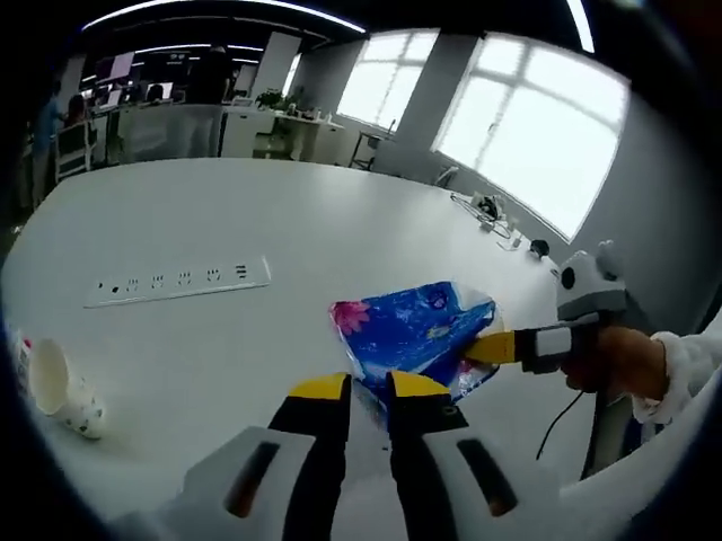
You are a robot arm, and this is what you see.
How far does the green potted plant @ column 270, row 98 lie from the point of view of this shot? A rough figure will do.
Somewhere near 97 inches.
